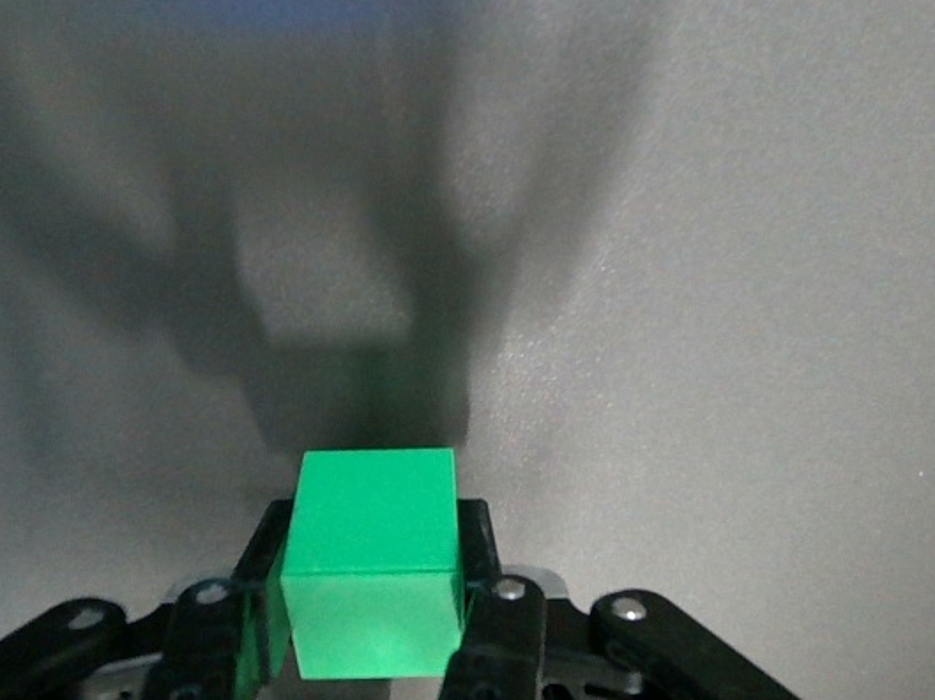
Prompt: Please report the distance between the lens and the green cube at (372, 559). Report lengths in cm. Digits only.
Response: 13.1

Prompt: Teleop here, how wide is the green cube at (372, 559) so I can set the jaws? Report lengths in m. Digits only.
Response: 0.033

